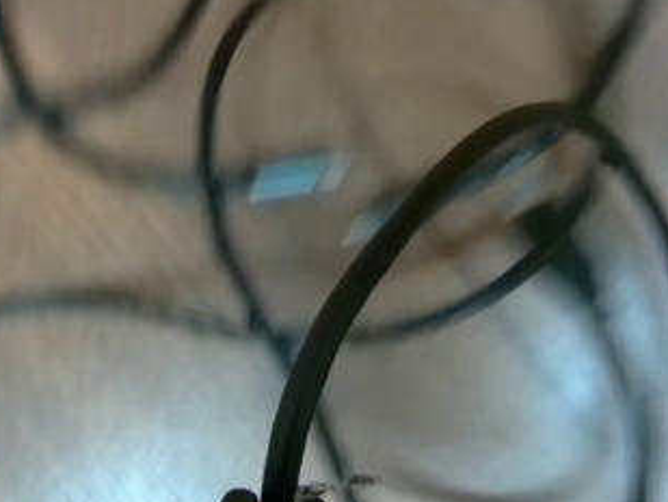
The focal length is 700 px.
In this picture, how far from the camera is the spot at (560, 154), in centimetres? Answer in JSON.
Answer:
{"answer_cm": 21}
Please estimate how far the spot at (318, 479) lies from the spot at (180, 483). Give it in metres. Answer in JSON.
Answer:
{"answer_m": 0.05}
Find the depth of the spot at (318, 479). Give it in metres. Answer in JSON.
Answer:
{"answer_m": 0.22}
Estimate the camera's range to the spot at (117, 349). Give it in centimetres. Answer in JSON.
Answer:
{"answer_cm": 23}
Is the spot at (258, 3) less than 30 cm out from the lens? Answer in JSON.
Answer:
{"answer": true}
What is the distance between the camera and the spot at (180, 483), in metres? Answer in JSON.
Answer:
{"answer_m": 0.23}
